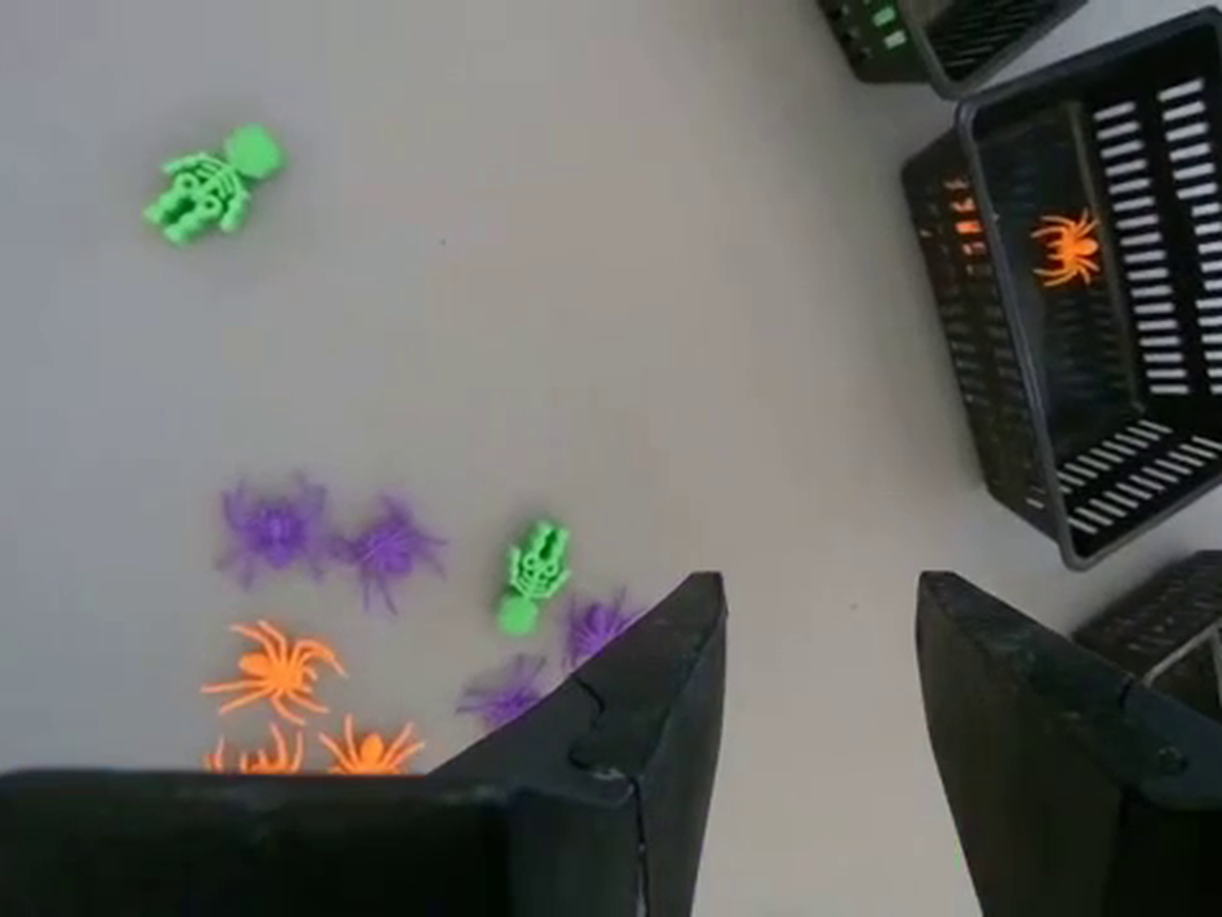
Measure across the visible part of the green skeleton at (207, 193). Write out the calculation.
Real size ≈ 3.5 cm
Edge pixels: (150, 221), (284, 157)
Size in the image = √((284 − 150)² + (221 − 157)²) = 148 px
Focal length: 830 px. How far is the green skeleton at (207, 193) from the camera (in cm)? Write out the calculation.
Distance = focal length × real size / size in the image = 830 × 3.5 / 148 = 19.6 cm
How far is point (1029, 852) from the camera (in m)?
0.071
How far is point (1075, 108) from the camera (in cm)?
30.9
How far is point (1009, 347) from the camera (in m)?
0.259
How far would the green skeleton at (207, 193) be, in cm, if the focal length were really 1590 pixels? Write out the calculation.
Distance = focal length × real size / size in the image = 1590 × 3.5 / 148 = 37.6 cm
